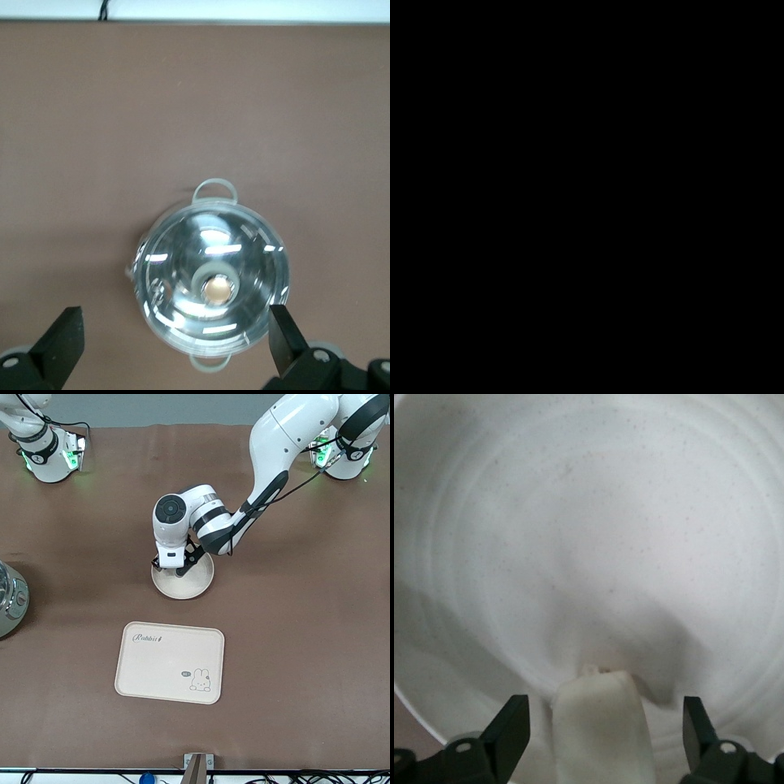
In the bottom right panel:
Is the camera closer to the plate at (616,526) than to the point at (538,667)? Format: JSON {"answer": true}
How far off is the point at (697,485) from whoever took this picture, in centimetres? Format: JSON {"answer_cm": 14}
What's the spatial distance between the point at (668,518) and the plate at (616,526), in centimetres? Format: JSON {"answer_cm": 2}
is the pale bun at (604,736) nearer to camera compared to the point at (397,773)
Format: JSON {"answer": false}
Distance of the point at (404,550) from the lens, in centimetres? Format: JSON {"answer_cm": 15}
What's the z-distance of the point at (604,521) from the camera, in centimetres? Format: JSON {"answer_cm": 15}
